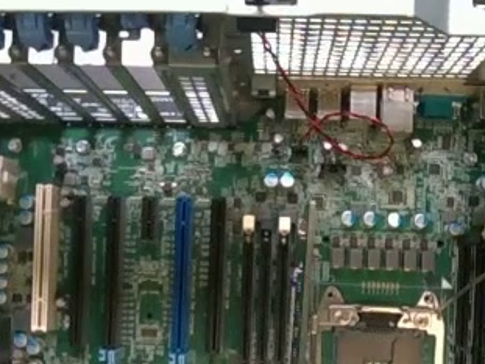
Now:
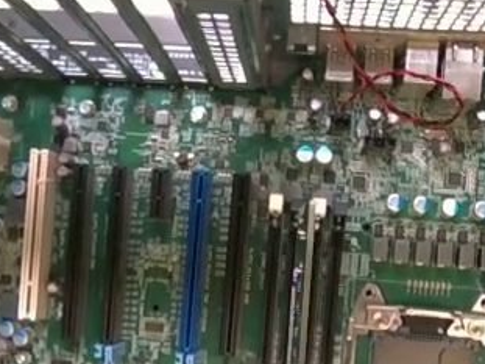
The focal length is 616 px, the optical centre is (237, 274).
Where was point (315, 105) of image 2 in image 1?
[278, 139]
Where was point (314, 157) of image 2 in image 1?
[279, 181]
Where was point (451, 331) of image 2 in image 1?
[400, 324]
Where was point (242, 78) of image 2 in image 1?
[215, 119]
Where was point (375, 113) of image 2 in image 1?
[327, 144]
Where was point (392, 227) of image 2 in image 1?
[347, 238]
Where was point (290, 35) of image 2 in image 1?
[254, 82]
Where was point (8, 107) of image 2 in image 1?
[14, 148]
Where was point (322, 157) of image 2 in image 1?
[285, 181]
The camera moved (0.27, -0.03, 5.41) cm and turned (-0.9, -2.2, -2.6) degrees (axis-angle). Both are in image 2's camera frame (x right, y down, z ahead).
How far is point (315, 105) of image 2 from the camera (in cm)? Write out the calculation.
Same point in image 1: (278, 139)
Lens distortion: small
Corrected for the turn = (278, 139) rotated by (0.9, 2.2, 2.6) degrees = (308, 131)
Parallax in y = 131 - 105 = 26 px
Pixels from centre = 131 - 274 = -143 px
Depth = (focal length · move down - pixels from centre · move ahead) / parallax = (616 · (-0.03) - (-143) · 5.41) / 26 = (-18.48 - (-773.63)) / 26 = 755.15 / 26 = 29.0 cm
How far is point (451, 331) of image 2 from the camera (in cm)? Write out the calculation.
Same point in image 1: (400, 324)
Lens distortion: small
Corrected for the turn = (400, 324) rotated by (0.9, 2.2, 2.6) degrees = (423, 323)
Parallax in x = 423 - 451 = -28 px
Pixels from centre = 423 - 237 = 186 px
Depth = (focal length · move right - pixels from centre · move ahead) / parallax = (616 · 0.27 - 186 · 5.41) / (-28) = (166.32 - 1006.26) / (-28) = -839.94 / (-28) = 30.0 cm
